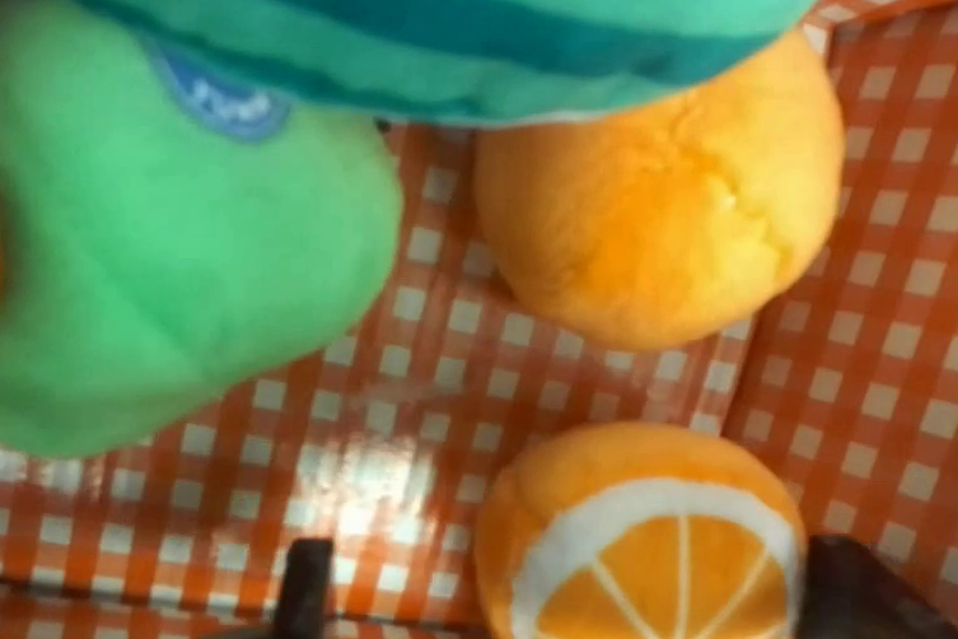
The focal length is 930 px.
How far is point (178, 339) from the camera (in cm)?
10.4
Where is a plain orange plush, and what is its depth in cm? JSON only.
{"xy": [662, 209], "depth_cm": 13.3}
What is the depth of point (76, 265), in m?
0.095
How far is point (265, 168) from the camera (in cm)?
10.0
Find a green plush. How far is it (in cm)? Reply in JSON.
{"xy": [178, 250], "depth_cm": 9.8}
